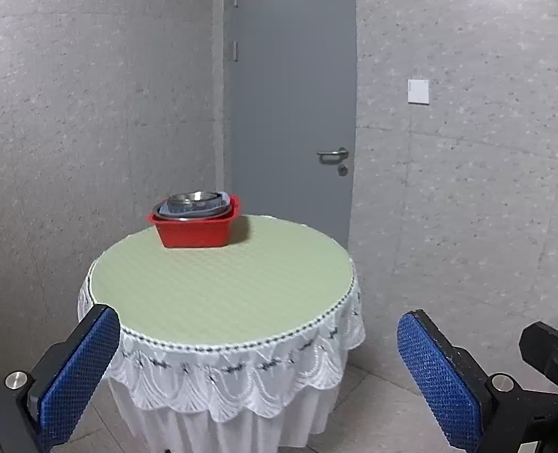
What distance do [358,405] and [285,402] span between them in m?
1.13

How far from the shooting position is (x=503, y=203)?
1067mm

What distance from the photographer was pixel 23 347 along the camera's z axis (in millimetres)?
1336

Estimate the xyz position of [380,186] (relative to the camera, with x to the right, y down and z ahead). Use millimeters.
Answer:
(445, -170, 1415)

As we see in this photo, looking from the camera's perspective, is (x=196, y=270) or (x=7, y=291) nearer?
(x=196, y=270)

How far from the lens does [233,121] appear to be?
6.529ft

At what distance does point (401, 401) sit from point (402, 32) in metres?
1.73

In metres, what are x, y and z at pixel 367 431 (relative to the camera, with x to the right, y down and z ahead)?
(0.433, 0.975, 1.336)

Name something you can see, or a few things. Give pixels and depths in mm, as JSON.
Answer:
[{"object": "round table", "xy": [221, 284], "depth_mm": 720}, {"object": "red plastic basin", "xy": [196, 227], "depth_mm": 838}, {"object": "grey door", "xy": [294, 86], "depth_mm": 1617}]

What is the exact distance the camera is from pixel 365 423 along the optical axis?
54.43 inches

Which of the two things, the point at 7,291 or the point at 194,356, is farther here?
the point at 7,291

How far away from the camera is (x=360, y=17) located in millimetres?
1208

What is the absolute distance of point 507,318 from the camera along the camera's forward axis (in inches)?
44.93

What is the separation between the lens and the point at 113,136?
4.995 feet

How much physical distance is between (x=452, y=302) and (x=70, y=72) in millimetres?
2047

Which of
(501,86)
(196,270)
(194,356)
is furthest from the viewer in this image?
(501,86)

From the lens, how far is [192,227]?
836 mm

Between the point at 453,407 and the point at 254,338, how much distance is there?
1.705ft
